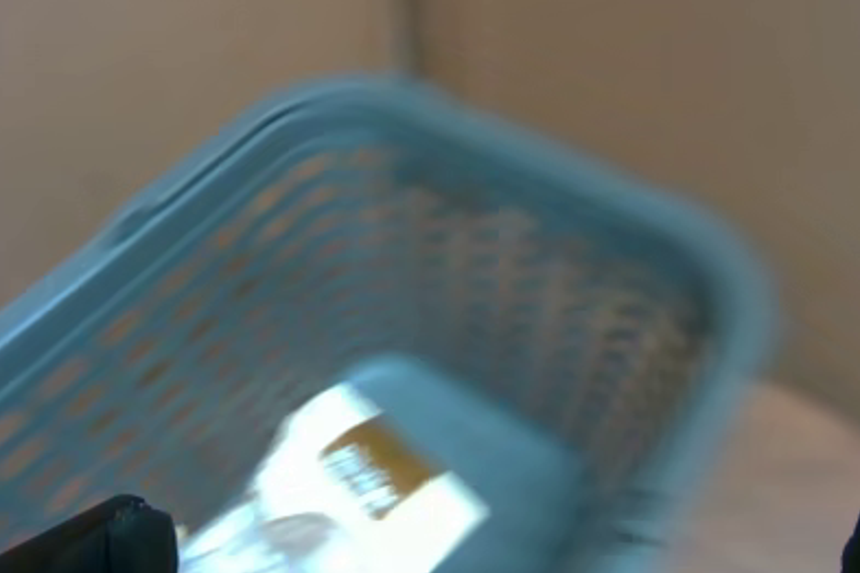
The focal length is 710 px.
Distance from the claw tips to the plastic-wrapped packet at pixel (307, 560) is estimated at 44.6 centimetres.
